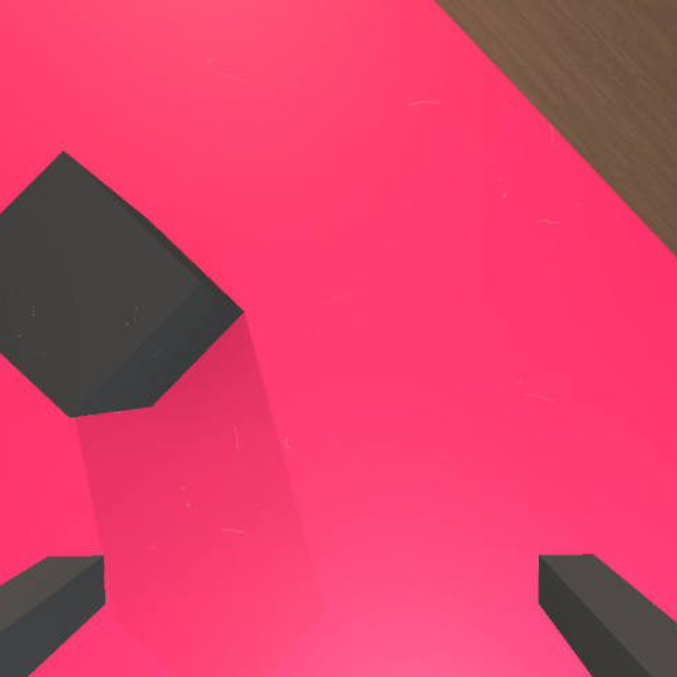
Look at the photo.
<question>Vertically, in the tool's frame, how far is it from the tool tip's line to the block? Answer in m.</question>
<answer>0.071 up</answer>
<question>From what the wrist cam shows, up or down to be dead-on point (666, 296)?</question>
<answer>up</answer>
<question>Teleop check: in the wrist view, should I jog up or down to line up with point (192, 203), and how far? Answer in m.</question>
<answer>0.114 up</answer>
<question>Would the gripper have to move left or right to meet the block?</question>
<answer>left</answer>
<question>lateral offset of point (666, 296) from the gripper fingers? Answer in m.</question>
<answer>0.132 right</answer>
